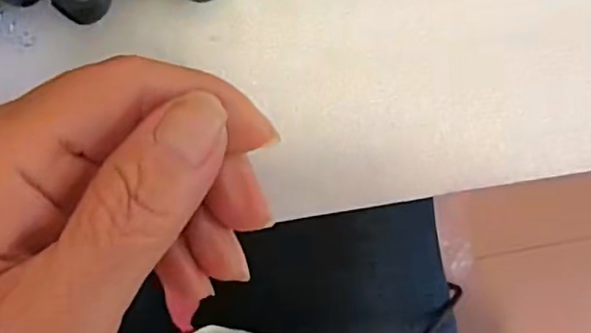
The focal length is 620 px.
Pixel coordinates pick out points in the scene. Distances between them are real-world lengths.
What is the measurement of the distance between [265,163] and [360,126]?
1.38 inches

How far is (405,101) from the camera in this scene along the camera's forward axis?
21.2 cm

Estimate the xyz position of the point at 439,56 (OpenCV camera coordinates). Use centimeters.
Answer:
(4.9, -3.8, 21.6)

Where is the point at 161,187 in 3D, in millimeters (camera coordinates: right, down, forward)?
(-28, 4, 128)

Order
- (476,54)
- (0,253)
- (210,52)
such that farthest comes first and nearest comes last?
1. (476,54)
2. (210,52)
3. (0,253)

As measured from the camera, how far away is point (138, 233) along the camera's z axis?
12.5cm

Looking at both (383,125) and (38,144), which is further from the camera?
(383,125)

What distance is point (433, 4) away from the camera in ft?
0.710

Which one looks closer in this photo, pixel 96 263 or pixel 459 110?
pixel 96 263

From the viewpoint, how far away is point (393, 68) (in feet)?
0.694

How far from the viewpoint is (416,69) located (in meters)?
0.214

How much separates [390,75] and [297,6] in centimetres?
3.9

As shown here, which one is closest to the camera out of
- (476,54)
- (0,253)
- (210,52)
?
(0,253)

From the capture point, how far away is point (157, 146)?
0.430 feet

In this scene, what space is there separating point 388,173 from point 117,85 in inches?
4.17

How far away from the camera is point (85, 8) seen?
18.1cm

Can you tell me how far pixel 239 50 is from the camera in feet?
0.664

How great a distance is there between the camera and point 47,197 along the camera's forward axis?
126 millimetres

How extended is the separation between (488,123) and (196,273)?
0.115 metres

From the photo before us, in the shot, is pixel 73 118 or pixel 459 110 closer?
pixel 73 118

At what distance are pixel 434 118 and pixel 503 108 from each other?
0.086ft

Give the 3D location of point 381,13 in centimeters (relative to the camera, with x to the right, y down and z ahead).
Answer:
(2.9, -5.2, 21.1)

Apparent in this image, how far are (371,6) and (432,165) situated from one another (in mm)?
58
